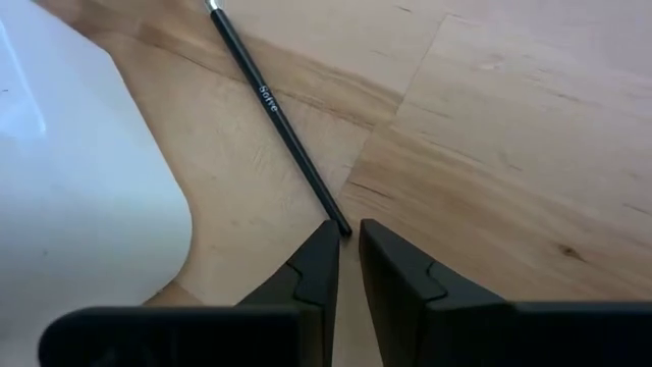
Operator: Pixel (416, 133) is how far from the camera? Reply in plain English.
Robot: Maybe 10.6 centimetres.
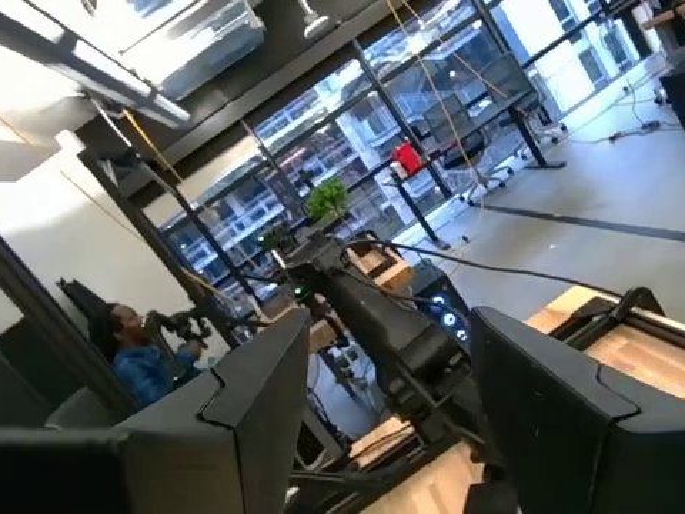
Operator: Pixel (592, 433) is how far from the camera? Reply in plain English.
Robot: Maybe 6.5 centimetres.
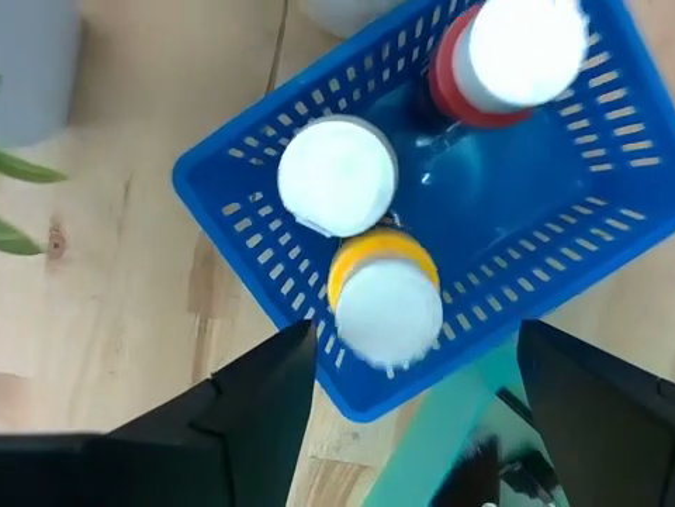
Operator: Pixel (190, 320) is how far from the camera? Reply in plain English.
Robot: Maybe 22.2 centimetres.
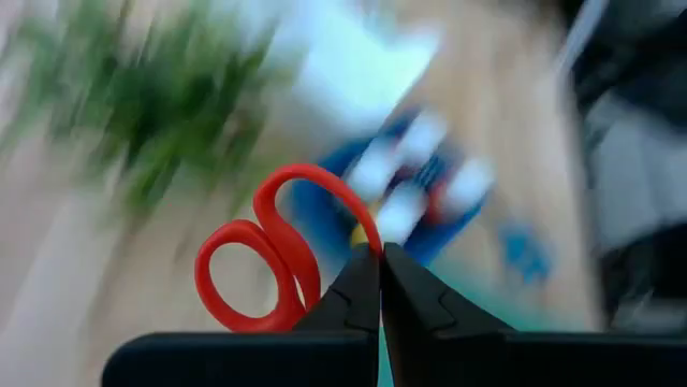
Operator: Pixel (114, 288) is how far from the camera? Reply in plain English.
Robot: Maybe 24.8 centimetres.
